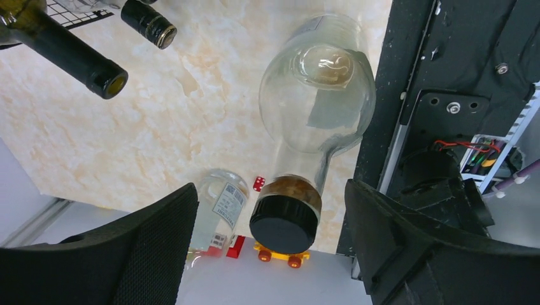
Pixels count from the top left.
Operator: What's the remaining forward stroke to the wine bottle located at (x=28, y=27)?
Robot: Something like 11.6 cm.
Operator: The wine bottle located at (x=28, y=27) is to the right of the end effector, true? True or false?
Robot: False.
